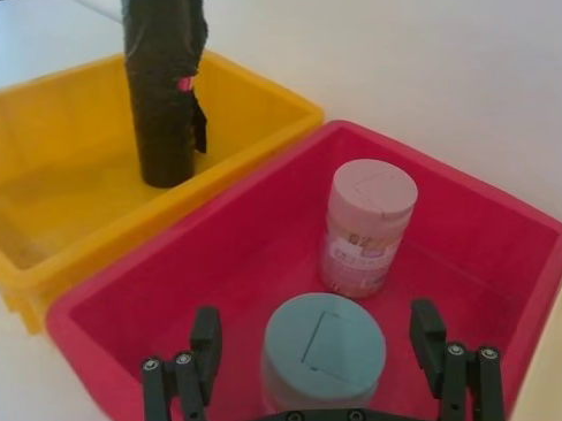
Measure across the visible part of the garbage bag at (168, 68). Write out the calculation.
True span ≈ 4.5 cm
Opposite edges: (127, 71), (197, 67)
Span in pixels = √((197 − 127)² + (71 − 67)²) = 70 px
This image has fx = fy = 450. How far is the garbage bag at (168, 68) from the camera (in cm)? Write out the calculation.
Distance = focal length × true span ÷ span in pixels = 450 × 4.5 ÷ 70 = 28.9 cm
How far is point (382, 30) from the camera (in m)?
0.38
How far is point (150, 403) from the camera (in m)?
0.14
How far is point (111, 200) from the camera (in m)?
0.34
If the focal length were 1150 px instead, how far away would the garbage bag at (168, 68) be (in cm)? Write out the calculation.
Distance = focal length × true span ÷ span in pixels = 1150 × 4.5 ÷ 70 = 73.9 cm
